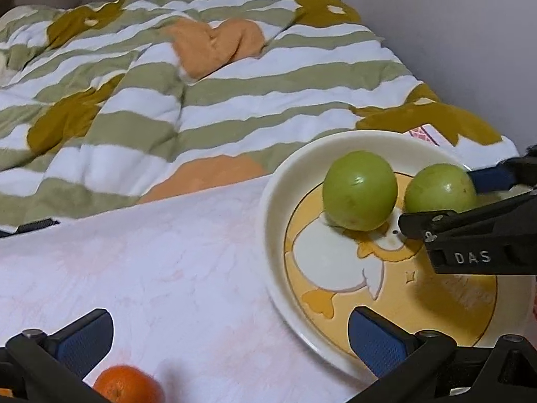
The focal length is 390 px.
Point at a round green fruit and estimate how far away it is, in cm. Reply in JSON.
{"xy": [359, 192], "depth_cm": 23.2}
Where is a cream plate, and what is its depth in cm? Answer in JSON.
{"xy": [322, 272], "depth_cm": 24.3}
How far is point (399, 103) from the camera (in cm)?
61.6
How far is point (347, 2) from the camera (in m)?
1.08
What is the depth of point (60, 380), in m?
0.07
